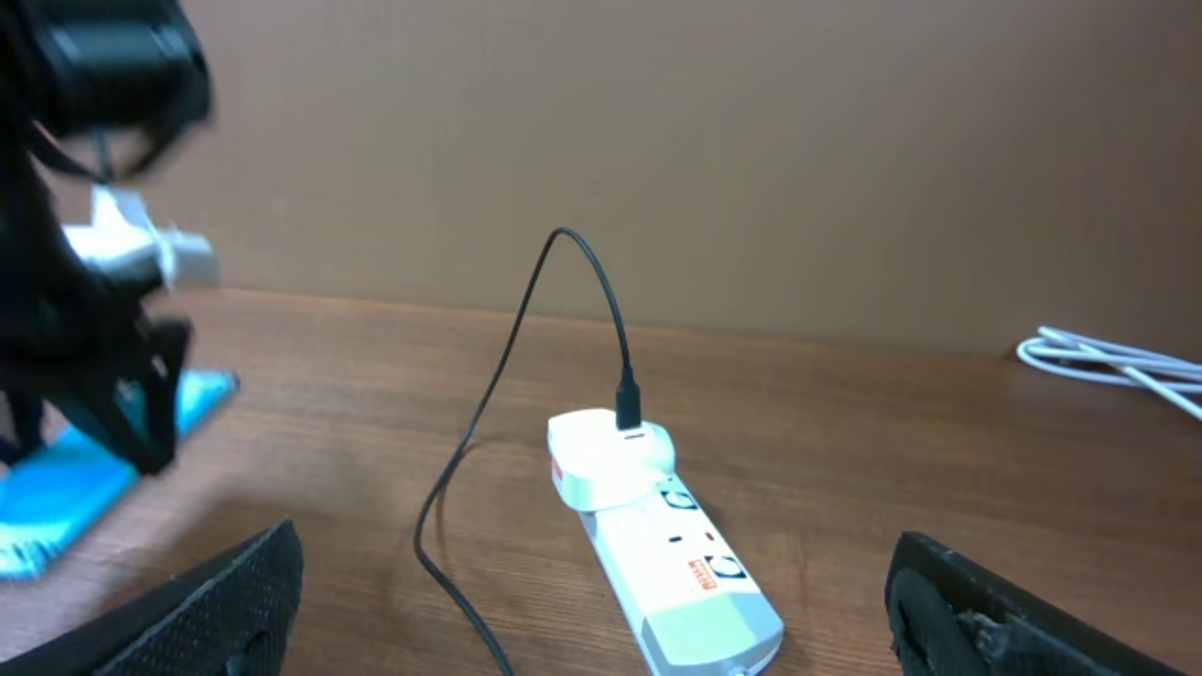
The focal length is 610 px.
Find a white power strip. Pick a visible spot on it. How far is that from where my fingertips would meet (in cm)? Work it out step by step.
Where the fingertips would meet: at (593, 560), depth ~ 9.5 cm
White power strip: at (703, 620), depth ~ 28.0 cm
Forward = object depth - fingertip depth = 28.0 - 9.5 = 18.5 cm
Right of the fingertips ~ 5.0 cm
Down from the fingertips ~ 9.6 cm
Straight-line distance = sqrt(forward**2 + right**2 + down**2) = sqrt(18.5**2 + 5.0**2 + 9.6**2) = 21.4 cm
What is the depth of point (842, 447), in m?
0.452
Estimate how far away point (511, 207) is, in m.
0.625
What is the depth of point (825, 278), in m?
0.605
